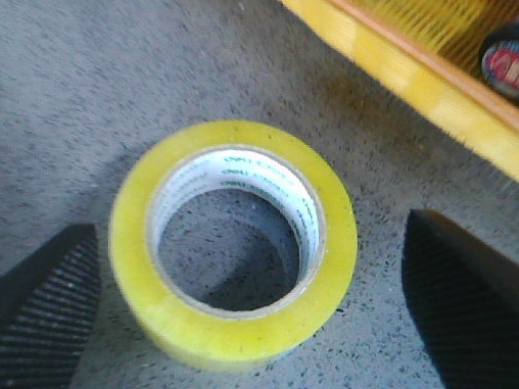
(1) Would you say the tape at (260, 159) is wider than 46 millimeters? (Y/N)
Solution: Y
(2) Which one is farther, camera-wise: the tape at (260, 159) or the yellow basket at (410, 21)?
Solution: The yellow basket lies farther out.
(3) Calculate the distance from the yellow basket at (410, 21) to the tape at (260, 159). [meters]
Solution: Straight line: 0.18 meters.
